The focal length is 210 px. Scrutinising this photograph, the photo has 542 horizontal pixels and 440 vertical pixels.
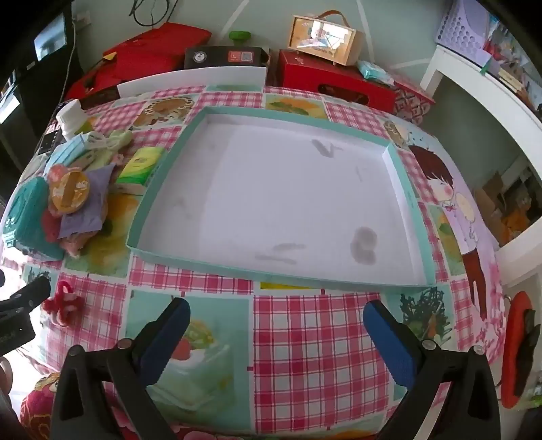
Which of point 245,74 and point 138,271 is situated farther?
point 245,74

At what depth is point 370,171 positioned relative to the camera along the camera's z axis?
0.860 feet

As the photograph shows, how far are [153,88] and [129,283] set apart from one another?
49.4cm

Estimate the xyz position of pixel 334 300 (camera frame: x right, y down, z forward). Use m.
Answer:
(0.054, 0.055, 0.176)

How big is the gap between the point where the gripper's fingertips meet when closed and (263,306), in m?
0.04

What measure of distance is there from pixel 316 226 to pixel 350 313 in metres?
0.09

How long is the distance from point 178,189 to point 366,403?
0.29 meters

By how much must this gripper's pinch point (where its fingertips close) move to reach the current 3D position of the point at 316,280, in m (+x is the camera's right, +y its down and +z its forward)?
(0.030, -0.006, 0.022)

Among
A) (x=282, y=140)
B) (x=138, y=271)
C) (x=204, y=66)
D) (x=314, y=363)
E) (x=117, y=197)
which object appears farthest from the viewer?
(x=204, y=66)

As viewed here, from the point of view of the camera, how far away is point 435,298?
18.5 centimetres

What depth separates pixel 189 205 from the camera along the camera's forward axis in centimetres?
20.1

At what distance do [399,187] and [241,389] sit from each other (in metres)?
0.29

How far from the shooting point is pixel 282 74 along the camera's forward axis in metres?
0.40

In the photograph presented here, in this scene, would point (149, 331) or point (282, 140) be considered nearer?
point (149, 331)

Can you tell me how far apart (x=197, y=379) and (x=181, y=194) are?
0.598 feet

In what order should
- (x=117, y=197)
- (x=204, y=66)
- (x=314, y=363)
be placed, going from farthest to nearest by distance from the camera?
(x=204, y=66), (x=117, y=197), (x=314, y=363)

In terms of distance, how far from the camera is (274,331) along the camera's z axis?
15.8 centimetres

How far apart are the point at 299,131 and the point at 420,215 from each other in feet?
0.67

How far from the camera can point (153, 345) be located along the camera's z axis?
0.06m

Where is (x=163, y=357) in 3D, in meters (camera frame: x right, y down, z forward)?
(-0.047, 0.050, 0.069)

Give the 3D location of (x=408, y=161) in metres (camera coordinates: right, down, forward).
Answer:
(0.240, -0.139, 0.300)

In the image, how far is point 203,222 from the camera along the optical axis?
194 mm

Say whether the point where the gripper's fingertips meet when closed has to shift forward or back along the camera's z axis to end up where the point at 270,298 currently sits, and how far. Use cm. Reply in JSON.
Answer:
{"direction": "forward", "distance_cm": 4.2}

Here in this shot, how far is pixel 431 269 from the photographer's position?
0.17 m

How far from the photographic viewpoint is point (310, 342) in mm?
156

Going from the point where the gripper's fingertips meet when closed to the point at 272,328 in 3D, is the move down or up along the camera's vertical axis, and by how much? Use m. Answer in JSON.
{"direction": "down", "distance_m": 0.037}

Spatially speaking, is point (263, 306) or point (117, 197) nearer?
point (263, 306)
